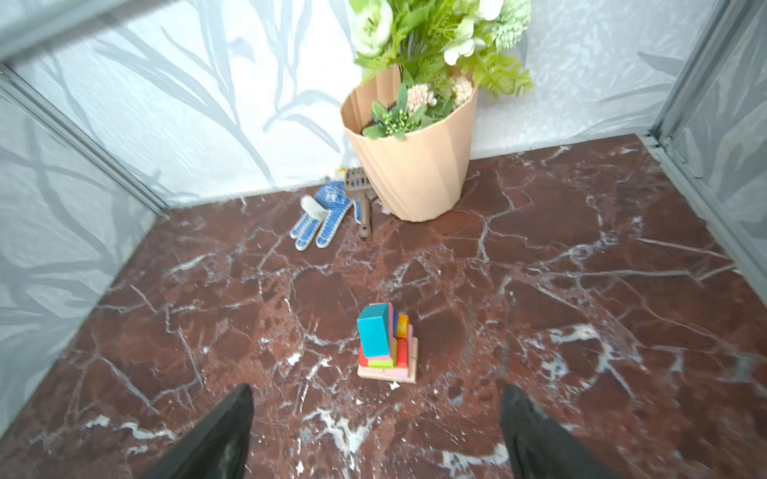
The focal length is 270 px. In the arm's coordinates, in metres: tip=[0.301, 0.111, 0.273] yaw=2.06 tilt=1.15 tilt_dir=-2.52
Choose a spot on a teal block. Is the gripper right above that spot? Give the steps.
Teal block: pixel (374, 331)
Where the gripper would land: (441, 445)
Error right in the picture: about -0.049 m
Error up in the picture: about 0.091 m
Picture right, in the arm's axes = (cos(yaw), sin(yaw)) = (cos(2.06), sin(2.06)) = (-0.470, 0.883)
Picture up, in the arm's axes = (-sin(yaw), cos(yaw)) = (-0.883, -0.470)
Move = error right * picture right + error up * picture up = -0.049 * (-0.470, 0.883) + 0.091 * (-0.883, -0.470) = (-0.057, -0.086) m
New position = tip + move = (0.301, 0.111) + (-0.057, -0.086) = (0.244, 0.025) m
Length of the move = sqrt((-0.057)^2 + (-0.086)^2) = 0.103 m
Lined up (within 0.02 m)? 0.103 >= 0.02, so no
